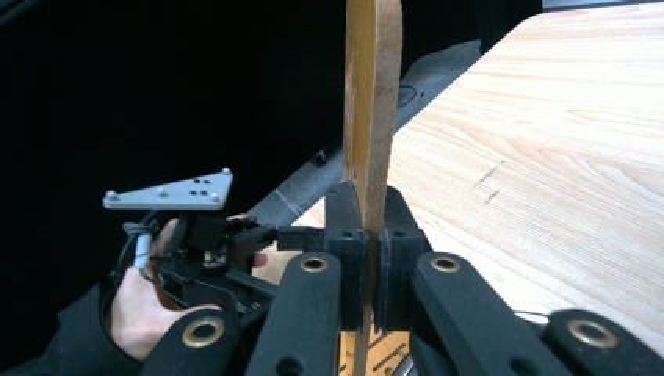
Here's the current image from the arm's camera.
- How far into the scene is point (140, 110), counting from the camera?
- 98.7 cm.
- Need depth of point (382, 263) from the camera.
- 8.0 cm.
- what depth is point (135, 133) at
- 100.4 cm.
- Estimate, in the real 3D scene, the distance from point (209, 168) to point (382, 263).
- 119.9 cm.
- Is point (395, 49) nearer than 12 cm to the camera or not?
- Yes.
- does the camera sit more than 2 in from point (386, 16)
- Yes.
